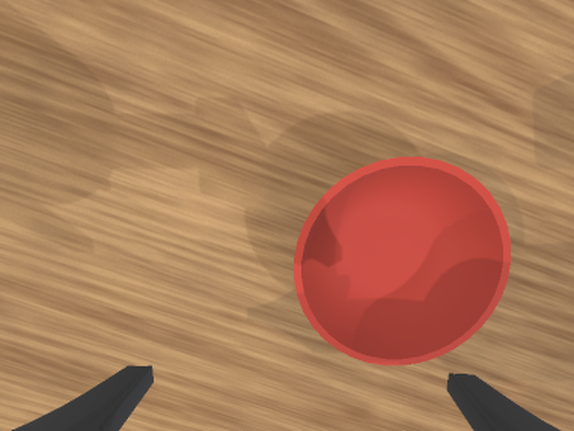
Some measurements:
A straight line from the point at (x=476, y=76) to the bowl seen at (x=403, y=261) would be 8.0 cm long.
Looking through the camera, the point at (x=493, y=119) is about 14.7 cm away.
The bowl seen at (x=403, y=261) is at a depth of 15.0 cm.
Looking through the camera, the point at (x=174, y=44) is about 14.9 cm away.
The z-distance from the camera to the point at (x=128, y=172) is 15.5 cm.
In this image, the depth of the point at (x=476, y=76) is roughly 14.5 cm.
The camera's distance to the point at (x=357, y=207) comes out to 14.6 cm.
